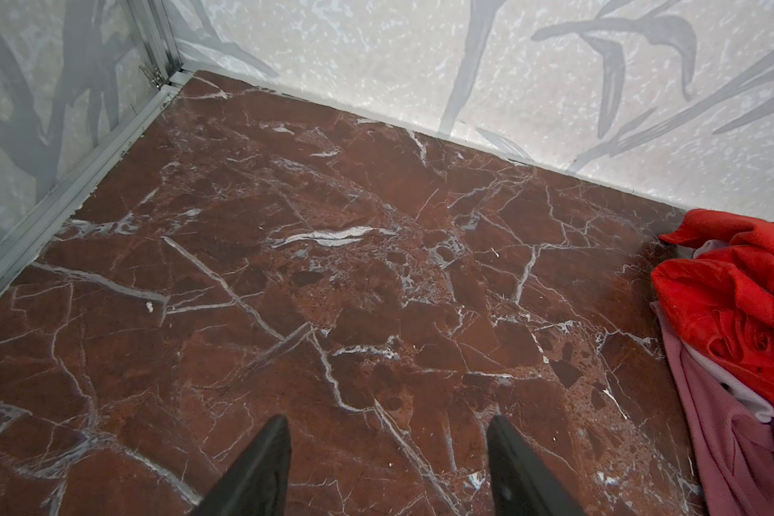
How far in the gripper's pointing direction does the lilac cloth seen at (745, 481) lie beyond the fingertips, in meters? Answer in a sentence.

In the gripper's forward direction, the gap from the tips to the lilac cloth seen at (745, 481) measures 0.099 m.

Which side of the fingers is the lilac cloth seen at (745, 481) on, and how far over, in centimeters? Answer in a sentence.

The TCP must translate sideways to align with the lilac cloth seen at (745, 481), by 31.0 cm right.

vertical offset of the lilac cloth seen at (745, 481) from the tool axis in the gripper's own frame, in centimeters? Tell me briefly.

The gripper should go 20.1 cm down.

